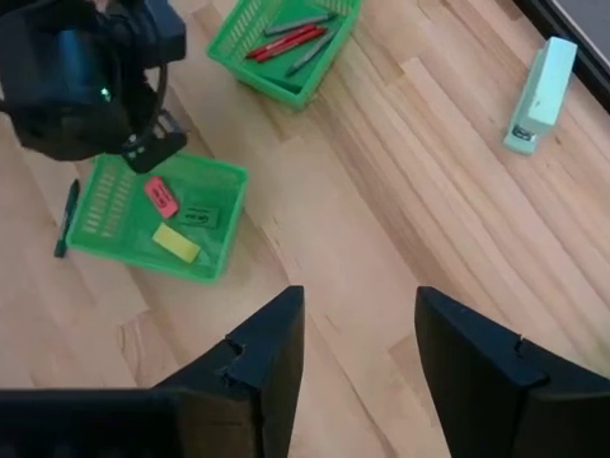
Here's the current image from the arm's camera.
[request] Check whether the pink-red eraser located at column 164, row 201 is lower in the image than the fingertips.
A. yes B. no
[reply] B
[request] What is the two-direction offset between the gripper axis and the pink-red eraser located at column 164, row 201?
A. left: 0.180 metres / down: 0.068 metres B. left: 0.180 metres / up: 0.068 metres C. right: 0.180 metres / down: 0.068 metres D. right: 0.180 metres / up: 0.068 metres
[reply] A
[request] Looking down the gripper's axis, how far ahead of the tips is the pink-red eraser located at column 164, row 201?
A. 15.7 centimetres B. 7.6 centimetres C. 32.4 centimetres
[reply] C
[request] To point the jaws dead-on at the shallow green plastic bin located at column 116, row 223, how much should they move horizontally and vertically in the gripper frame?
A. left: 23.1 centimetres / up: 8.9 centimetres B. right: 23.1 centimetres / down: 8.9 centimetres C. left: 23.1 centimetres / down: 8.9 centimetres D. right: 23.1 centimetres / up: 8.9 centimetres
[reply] C
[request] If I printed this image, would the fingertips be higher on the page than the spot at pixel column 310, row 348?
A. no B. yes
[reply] B
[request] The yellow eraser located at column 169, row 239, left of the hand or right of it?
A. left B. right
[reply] A
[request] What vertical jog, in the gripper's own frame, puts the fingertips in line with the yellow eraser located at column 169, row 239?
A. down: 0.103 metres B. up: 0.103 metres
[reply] A
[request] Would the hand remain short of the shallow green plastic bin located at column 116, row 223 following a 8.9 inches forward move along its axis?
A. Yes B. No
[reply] A
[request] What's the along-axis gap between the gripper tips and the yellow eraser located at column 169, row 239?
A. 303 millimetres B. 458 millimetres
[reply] A
